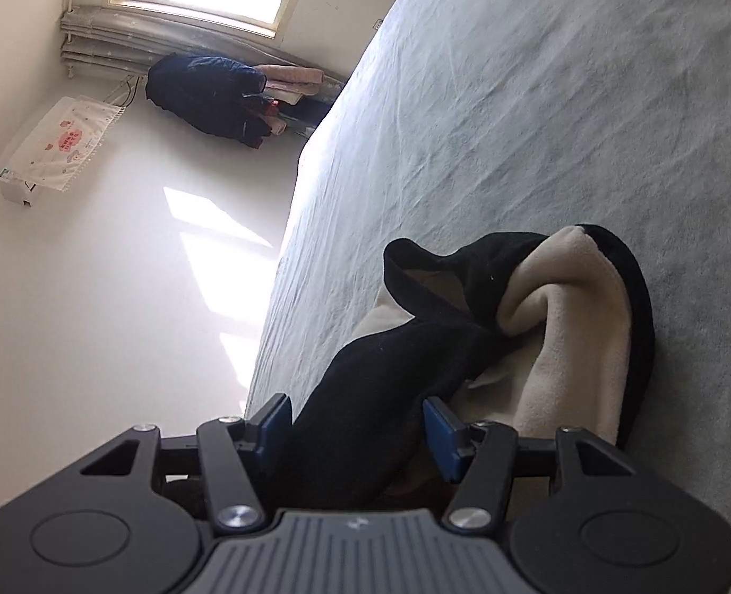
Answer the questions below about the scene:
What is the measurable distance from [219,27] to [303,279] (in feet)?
7.159

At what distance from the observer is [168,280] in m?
1.918

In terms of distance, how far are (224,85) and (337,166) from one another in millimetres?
1578

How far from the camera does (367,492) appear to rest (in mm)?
123

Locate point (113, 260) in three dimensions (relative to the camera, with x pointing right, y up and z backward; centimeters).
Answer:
(-135.4, 20.7, -181.1)

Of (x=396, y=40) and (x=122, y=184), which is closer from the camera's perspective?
(x=396, y=40)

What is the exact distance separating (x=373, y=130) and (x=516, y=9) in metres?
0.494

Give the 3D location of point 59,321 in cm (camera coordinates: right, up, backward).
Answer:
(-154.7, -11.2, -156.0)

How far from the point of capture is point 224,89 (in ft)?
6.914

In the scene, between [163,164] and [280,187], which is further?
[280,187]

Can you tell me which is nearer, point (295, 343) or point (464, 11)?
point (464, 11)

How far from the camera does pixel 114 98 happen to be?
2.137m

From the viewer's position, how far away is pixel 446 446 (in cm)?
9.8

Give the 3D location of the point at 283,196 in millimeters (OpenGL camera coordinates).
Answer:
(-528, 658, -2478)

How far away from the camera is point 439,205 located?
44.5 centimetres

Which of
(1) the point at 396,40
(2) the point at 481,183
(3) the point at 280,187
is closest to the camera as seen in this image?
(2) the point at 481,183

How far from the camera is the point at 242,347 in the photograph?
6.454 feet

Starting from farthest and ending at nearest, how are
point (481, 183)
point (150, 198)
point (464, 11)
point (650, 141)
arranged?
1. point (150, 198)
2. point (464, 11)
3. point (481, 183)
4. point (650, 141)

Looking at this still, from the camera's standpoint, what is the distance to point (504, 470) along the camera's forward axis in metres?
0.071

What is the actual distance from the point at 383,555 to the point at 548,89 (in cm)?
36.9

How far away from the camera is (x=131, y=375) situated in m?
1.658

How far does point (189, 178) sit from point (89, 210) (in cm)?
67.1

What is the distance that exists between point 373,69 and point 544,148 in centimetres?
96.4
